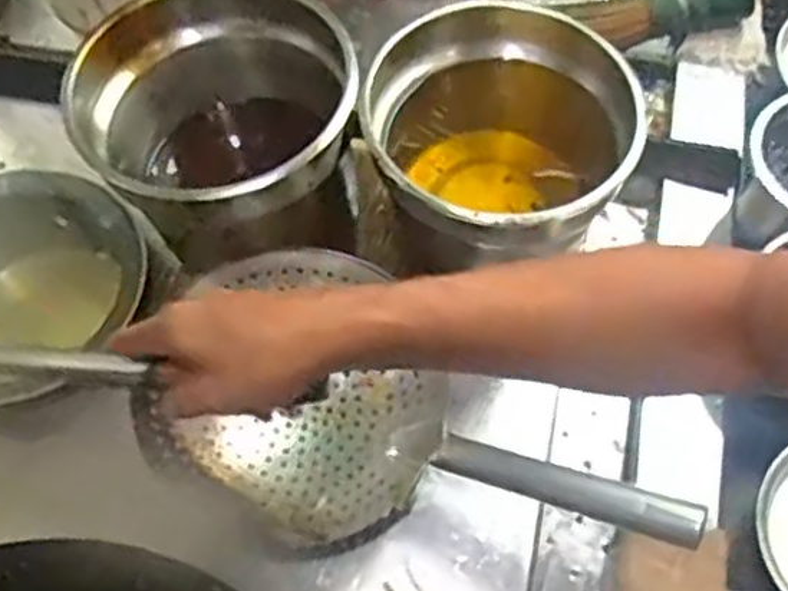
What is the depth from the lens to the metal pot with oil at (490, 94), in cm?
78.3
